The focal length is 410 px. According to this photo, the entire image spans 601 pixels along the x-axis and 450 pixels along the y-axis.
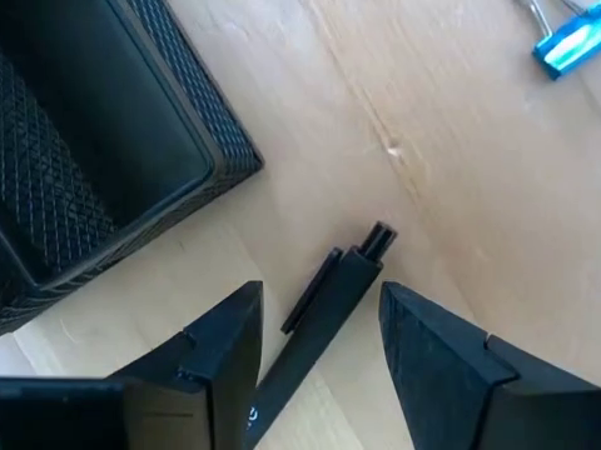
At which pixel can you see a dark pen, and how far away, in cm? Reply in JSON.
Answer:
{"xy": [323, 290], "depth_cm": 11.1}

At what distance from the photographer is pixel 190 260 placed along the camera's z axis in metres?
0.118

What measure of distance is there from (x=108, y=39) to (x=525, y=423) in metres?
0.120

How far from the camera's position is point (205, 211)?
114 mm

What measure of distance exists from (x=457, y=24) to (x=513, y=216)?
0.048m

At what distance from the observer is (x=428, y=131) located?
102mm

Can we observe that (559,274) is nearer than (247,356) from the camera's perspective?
No

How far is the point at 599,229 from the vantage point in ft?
0.328

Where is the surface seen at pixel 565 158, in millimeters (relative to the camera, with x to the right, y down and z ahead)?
(63, -16, 98)

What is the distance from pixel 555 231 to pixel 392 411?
66 millimetres

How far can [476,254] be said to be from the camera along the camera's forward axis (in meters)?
0.105

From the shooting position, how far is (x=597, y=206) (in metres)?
0.099

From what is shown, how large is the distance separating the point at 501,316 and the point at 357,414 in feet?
0.162

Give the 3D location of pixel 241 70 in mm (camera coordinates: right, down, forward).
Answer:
(-16, -40, 106)

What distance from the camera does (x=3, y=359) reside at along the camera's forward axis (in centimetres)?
13.6

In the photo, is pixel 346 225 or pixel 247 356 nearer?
pixel 247 356

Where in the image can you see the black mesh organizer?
(46, 163)

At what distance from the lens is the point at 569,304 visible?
0.342ft
